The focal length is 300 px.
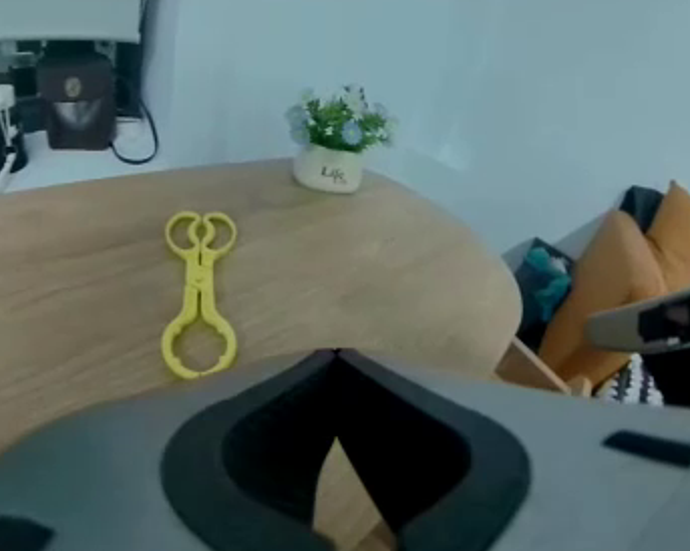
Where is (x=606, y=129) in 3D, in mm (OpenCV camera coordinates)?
(916, -440, 783)

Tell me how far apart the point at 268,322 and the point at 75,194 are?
32.0 cm

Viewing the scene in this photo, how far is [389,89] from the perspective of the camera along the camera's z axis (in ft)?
2.79

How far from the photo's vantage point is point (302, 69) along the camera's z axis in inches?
23.01

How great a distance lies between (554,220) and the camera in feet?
3.38

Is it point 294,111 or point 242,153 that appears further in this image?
point 242,153

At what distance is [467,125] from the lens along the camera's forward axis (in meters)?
1.08

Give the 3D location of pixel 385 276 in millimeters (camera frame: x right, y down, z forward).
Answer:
(51, 2, 390)

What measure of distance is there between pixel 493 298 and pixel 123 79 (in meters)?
0.85

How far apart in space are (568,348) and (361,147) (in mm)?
605

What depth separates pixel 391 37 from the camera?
69.4 centimetres

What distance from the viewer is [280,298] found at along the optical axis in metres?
0.32

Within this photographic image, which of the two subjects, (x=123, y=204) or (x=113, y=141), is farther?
(x=113, y=141)

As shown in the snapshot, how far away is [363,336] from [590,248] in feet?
3.39

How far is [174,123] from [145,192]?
0.22 metres

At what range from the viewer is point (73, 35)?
0.32 meters

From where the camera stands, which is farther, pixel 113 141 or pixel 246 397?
pixel 113 141

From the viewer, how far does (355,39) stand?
0.61m

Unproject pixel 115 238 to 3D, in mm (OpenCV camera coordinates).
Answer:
(-259, -30, 294)

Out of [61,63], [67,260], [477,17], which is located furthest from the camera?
[477,17]

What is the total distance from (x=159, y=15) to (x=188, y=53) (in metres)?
0.13

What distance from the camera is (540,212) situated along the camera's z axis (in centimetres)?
105.1

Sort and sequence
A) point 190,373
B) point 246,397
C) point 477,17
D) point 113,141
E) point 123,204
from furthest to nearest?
point 477,17
point 113,141
point 123,204
point 190,373
point 246,397
